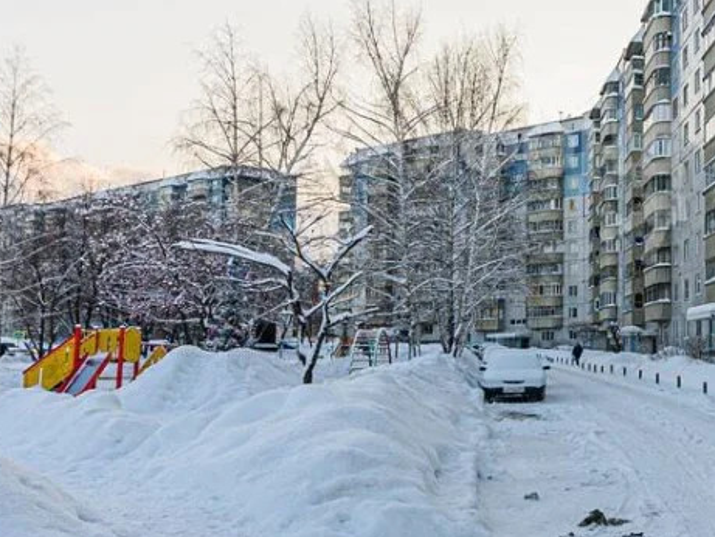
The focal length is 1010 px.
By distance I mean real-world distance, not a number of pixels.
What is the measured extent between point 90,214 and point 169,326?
218 inches

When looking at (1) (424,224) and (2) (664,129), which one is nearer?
(1) (424,224)

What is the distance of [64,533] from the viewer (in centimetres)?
755

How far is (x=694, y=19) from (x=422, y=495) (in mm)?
55659

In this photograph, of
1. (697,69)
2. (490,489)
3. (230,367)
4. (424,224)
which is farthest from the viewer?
(697,69)

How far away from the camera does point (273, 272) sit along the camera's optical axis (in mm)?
26128

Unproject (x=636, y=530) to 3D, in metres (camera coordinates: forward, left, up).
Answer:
(9.47, -2.62, -2.45)

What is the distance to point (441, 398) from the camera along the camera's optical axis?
69.5 feet

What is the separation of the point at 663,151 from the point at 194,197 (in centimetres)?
3938

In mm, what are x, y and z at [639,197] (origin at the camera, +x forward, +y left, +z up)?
(75445, -21559, 5355)

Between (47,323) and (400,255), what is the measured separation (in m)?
16.1

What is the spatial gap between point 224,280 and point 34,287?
43.2 feet

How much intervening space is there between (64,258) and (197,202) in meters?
6.64

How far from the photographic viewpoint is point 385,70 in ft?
111

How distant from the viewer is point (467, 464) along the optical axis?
13.4 m

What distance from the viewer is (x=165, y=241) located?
107ft

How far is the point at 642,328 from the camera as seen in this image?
72.9 m

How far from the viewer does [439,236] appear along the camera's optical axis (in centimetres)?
3497

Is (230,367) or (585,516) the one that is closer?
(585,516)

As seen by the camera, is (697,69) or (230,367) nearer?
(230,367)

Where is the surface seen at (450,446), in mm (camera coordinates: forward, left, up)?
(14831, -1366, -2554)

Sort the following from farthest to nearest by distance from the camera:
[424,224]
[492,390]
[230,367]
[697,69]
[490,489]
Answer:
[697,69], [424,224], [492,390], [230,367], [490,489]

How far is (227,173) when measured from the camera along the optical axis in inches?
1323
